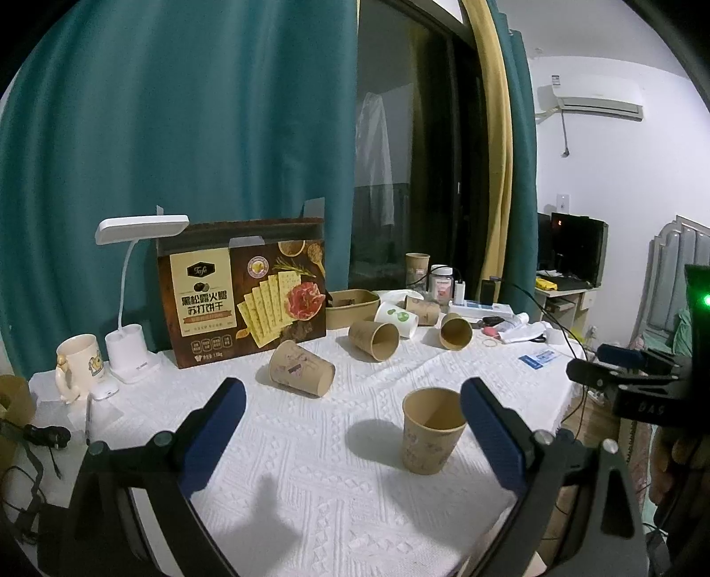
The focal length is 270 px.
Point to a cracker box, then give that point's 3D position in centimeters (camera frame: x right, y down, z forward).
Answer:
(242, 292), at (-20.2, -2.0, 47.8)

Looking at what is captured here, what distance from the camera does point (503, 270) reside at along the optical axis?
1123mm

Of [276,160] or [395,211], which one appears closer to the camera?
[276,160]

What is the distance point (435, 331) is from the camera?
25.00 inches

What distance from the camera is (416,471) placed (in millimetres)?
259

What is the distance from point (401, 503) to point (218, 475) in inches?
8.01

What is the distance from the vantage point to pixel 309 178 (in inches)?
23.33

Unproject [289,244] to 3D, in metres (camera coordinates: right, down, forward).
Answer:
(-0.119, -0.114, 0.509)

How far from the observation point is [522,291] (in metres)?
1.00

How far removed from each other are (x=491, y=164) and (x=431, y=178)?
1.180 ft

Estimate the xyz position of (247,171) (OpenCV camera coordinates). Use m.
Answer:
(-0.234, -0.297, 0.532)

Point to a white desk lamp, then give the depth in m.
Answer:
[127,350], 0.382 m

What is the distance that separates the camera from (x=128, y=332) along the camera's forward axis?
397mm

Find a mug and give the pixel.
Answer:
(80, 365)

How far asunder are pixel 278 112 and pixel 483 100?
3.510ft

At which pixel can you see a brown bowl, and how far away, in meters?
(352, 306), 0.639 meters

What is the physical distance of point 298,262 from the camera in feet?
1.74

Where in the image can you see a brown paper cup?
[429,430]

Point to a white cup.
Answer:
(396,318)

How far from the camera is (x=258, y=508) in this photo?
0.21 m

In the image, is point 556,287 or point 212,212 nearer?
point 212,212

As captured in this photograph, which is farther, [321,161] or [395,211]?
[395,211]

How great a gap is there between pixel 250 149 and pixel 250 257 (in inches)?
10.68
